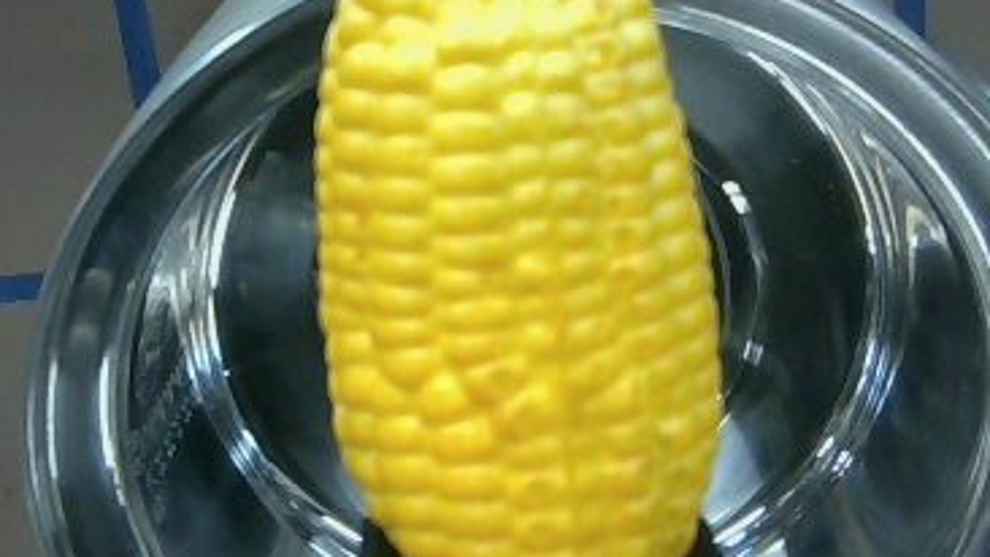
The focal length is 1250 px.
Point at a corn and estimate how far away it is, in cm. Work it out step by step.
Pixel: (515, 252)
Edge pixels: (321, 244), (702, 227)
Span in the image = √((702 - 321)² + (244 - 227)²) = 381 px
Real span ≈ 4.0 cm
Depth = focal length × real span / span in the image = 1250 × 4.0 / 381 = 13.1 cm
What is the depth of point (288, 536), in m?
0.36
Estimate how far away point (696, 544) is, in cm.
14.8
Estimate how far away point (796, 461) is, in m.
0.36
